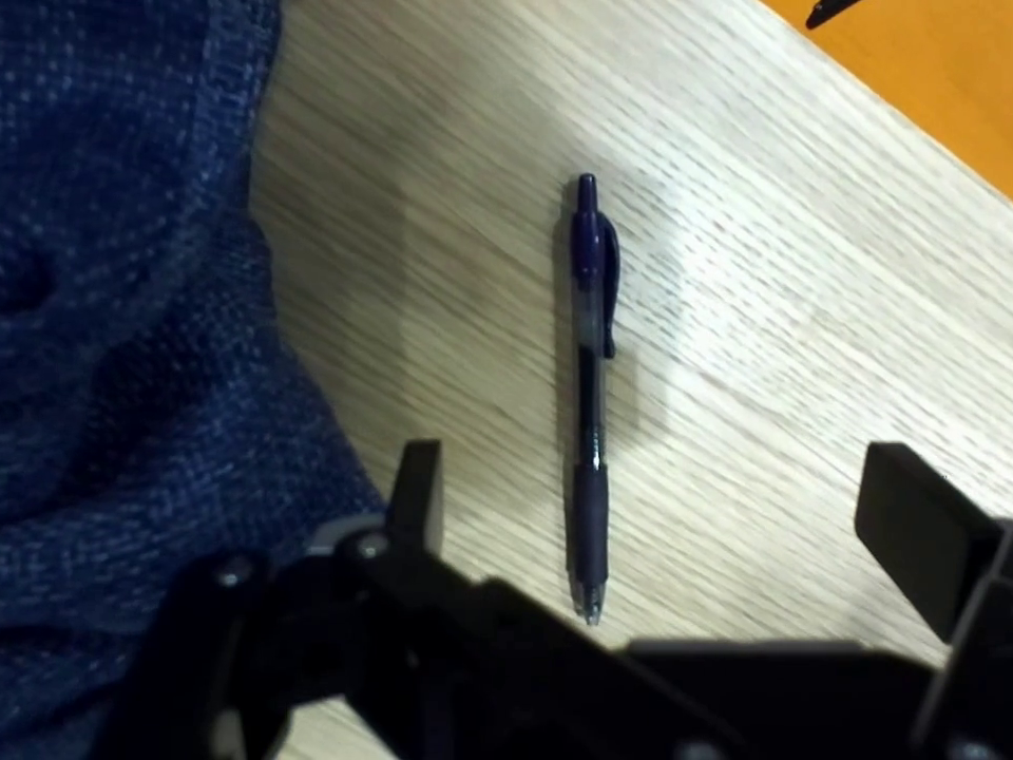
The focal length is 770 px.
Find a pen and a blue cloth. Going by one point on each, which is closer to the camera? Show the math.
Pen: at (590, 400), depth ≈ 24.3 cm
Blue cloth: at (32, 400), depth ≈ 15.3 cm
Comparison: 15.3 < 24.3
Answer: blue cloth
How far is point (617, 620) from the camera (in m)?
0.264
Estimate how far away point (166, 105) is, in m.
0.159
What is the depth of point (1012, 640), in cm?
8.8
